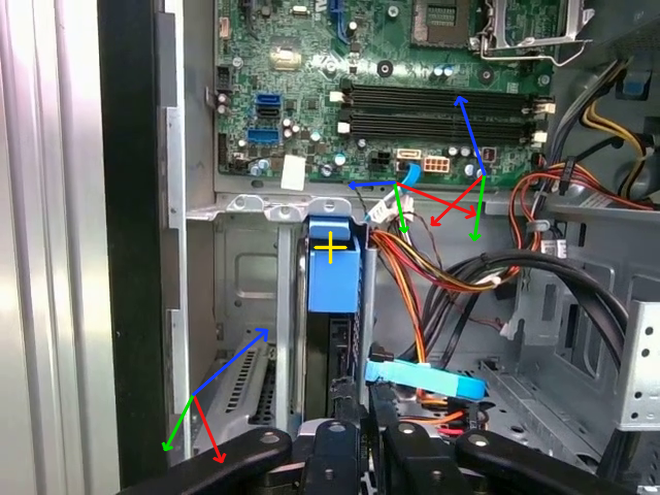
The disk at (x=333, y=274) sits 7 inches from the camera.
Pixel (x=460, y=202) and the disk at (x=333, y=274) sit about 8 inches from each other.
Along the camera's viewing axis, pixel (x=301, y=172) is 10 inches out.
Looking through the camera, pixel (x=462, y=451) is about 4 inches away.
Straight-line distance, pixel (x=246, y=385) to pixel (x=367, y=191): 7 inches.
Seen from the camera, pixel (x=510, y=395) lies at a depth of 11 inches.
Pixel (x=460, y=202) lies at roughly 13 inches from the camera.
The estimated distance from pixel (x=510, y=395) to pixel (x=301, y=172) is 9 inches.
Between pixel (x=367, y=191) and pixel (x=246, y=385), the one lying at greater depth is pixel (x=367, y=191).
